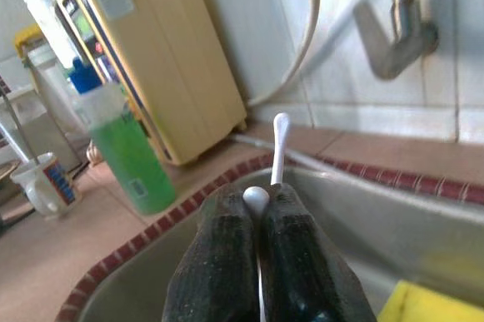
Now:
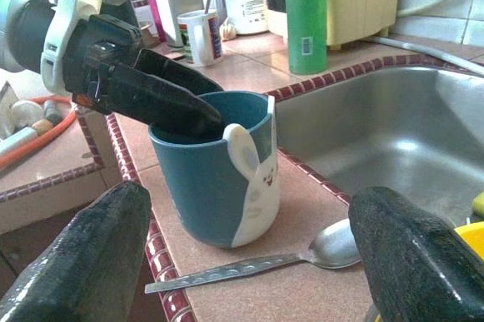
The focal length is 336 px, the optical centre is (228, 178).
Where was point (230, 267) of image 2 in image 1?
out of view
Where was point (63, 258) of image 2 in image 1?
on the gripper
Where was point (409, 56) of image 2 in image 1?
[263, 156]
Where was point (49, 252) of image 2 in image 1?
on the gripper
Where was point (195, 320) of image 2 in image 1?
out of view
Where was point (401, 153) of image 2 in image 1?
hidden
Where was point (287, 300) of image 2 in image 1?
out of view
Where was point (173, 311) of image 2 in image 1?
out of view
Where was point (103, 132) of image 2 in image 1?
out of view
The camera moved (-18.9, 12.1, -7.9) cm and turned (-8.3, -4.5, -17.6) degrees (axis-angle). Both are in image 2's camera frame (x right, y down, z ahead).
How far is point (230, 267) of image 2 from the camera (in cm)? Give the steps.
In image 1: out of view, so can't triangulate
Depth by eye ≈ 23.0 cm
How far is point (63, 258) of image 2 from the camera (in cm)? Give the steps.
In image 1: it moves with the camera, so can't triangulate
Depth by eye ≈ 6.1 cm
